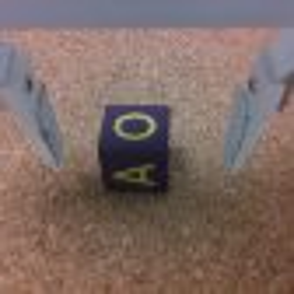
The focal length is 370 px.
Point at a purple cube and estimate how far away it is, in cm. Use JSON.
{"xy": [138, 148], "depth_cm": 16.0}
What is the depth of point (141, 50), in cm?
27.7
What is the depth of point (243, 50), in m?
0.28
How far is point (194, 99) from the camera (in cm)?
23.7
